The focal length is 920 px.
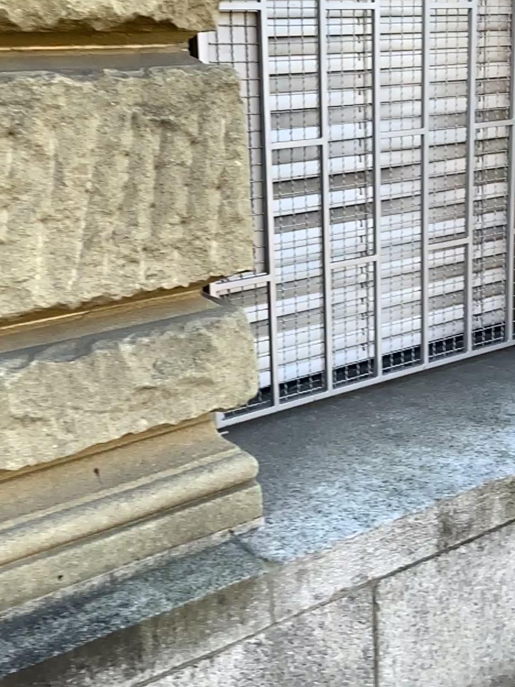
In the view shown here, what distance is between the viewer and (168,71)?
1.70 metres

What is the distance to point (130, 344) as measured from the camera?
1756mm

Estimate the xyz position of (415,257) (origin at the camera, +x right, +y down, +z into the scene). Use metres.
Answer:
(0.52, -0.28, 3.03)

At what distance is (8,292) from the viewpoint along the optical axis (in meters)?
1.60

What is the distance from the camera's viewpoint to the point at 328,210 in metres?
2.76

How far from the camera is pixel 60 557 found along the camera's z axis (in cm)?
181

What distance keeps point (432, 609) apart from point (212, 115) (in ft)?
4.19

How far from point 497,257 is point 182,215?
169 centimetres

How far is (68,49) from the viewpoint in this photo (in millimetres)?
1638

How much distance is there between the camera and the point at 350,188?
278 centimetres

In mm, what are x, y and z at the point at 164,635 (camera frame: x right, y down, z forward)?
(-178, 553, 1817)

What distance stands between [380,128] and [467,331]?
0.81 meters

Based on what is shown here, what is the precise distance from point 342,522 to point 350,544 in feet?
0.17

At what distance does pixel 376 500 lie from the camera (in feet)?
7.06

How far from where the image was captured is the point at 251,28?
228 centimetres

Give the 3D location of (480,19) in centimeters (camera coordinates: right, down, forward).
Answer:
(72, -103, 287)
